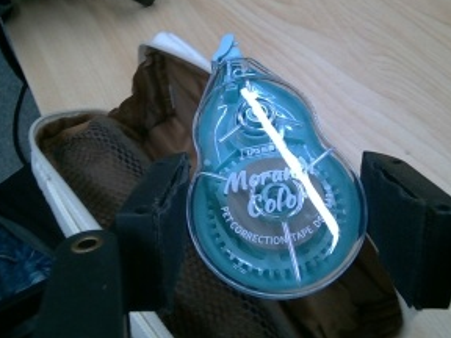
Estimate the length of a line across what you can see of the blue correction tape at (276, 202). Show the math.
True span ≈ 4.0 cm
Edges: (187, 220), (319, 131)
Apparent span = √((319 - 187)² + (220 - 131)²) = 159 px
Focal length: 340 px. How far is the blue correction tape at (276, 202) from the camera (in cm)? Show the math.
Distance = focal length · true span / apparent span = 340 · 4.0 / 159 = 8.6 cm
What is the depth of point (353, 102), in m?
0.28
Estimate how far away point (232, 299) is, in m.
0.17
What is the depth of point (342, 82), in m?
0.29
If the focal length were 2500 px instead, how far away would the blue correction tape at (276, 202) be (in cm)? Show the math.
Distance = focal length · true span / apparent span = 2500 · 4.0 / 159 = 62.9 cm
